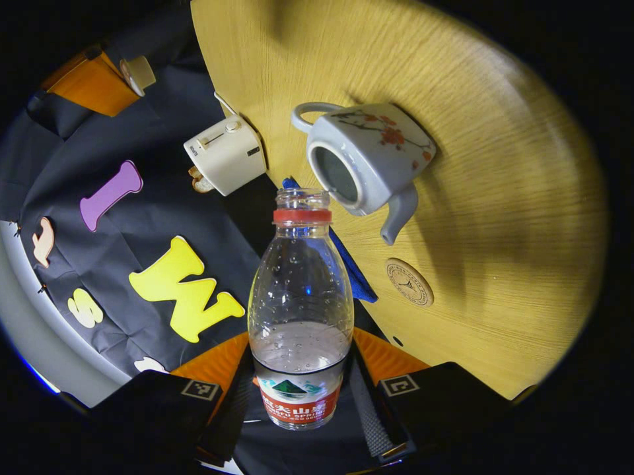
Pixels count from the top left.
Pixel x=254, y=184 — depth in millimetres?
604 millimeters.
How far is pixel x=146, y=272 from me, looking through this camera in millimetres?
521 millimeters.
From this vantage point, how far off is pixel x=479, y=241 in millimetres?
133 millimeters.
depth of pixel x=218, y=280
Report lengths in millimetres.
585 millimeters.
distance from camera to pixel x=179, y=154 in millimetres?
523 millimeters.
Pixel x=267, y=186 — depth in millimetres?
616 millimeters.
